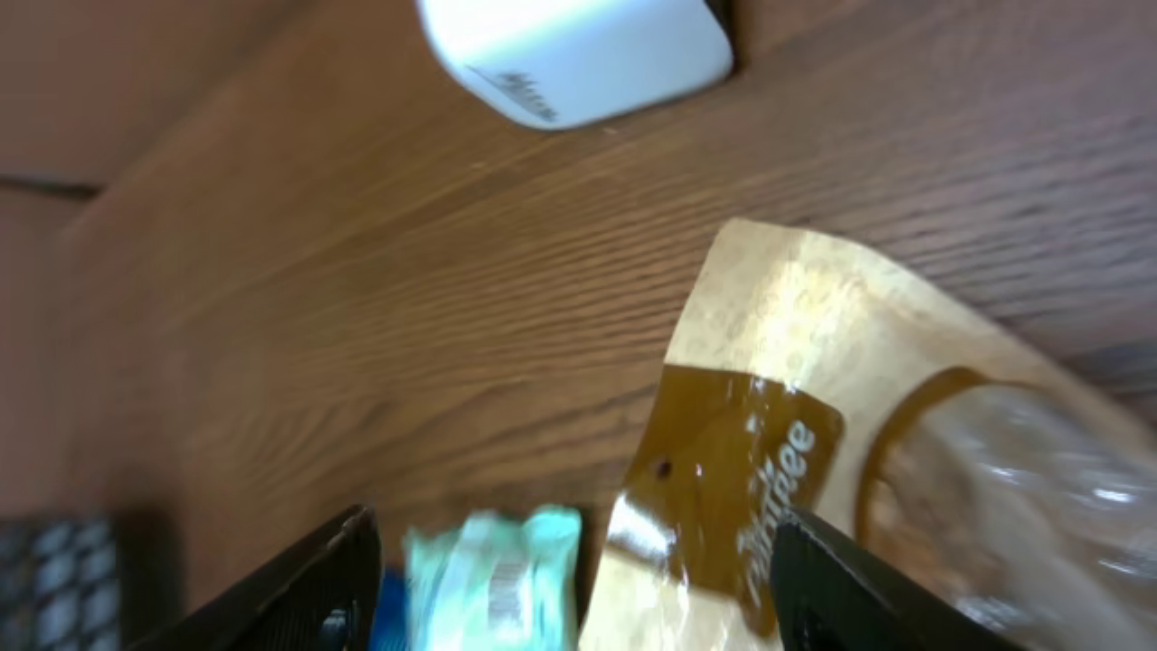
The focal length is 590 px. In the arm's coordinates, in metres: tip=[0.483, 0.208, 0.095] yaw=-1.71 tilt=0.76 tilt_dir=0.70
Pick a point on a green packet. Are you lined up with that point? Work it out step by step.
Green packet: pixel (492, 570)
Going straight down, the gripper lands at: (761, 456)
Offset right in the picture ≈ -0.095 m
Offset up in the picture ≈ -0.051 m
Picture right, in the arm's axes = (cos(yaw), sin(yaw)) = (cos(-1.71), sin(-1.71)) = (-0.139, -0.990)
Picture up, in the arm's axes = (-sin(yaw), cos(yaw)) = (0.990, -0.139)
Move = offset right × picture right + offset up × picture up = -0.095 × (-0.139, -0.990) + (-0.051) × (0.990, -0.139) = (-0.037, 0.101) m
Goal = tip + move = (0.483, 0.208) + (-0.037, 0.101) = (0.446, 0.309) m
Length of the move = √((-0.037)² + 0.101²) = 0.108 m
Lined up (within 0.02 m)? 0.108 ≥ 0.02, so no
